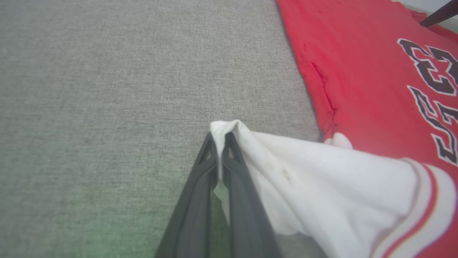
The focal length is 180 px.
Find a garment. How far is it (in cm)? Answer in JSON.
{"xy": [356, 198], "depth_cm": 9.7}
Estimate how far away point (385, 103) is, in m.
0.134
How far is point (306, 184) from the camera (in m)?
0.094
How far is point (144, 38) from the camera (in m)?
0.137
